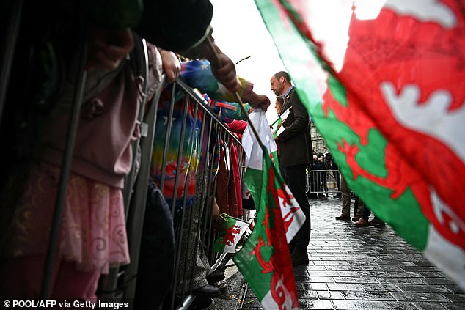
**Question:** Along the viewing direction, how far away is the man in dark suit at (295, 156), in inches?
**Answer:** 142.6 in

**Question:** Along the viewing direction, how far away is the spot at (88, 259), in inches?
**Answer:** 48.1 in

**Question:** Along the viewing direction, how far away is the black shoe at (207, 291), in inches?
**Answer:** 90.6 in

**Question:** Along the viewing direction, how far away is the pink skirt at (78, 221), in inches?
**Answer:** 48.6 in

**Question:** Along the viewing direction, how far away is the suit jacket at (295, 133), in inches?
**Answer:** 143.0 in

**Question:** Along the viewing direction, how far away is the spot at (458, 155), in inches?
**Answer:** 47.0 in

